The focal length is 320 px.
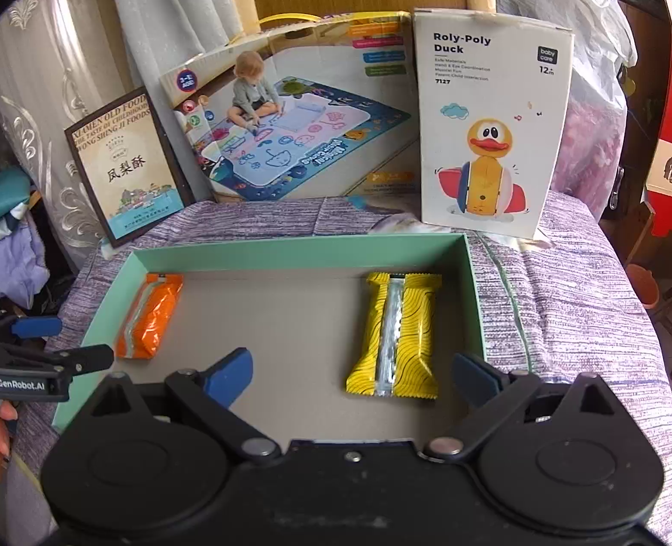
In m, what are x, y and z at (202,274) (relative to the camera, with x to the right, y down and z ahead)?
(-0.156, 0.002, 0.348)

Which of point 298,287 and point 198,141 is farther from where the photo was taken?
point 198,141

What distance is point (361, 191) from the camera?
41.9cm

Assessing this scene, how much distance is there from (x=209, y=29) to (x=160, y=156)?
8.31 inches

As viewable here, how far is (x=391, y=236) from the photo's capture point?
27.3 cm

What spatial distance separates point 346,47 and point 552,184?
1.175ft

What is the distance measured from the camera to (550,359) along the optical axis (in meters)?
0.218

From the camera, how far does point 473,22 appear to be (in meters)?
0.176

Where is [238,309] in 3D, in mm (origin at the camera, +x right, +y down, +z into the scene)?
(-101, 38, 318)

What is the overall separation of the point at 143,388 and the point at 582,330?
33.0 cm

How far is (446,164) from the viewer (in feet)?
0.962

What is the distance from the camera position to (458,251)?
268mm

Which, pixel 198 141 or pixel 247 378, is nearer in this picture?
pixel 247 378

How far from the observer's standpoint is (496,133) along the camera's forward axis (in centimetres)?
24.7

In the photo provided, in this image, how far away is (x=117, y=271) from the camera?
0.406m

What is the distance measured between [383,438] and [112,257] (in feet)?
1.689

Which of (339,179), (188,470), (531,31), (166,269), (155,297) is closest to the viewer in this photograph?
(188,470)

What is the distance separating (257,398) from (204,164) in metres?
0.326

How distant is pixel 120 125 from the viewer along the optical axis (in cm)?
36.9

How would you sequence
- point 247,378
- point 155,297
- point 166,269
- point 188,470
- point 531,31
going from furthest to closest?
1. point 166,269
2. point 155,297
3. point 531,31
4. point 247,378
5. point 188,470

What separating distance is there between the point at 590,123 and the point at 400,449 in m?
0.483

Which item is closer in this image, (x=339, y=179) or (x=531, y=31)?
(x=531, y=31)

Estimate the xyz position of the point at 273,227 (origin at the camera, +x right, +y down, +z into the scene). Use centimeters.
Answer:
(-8.1, -5.9, 40.5)
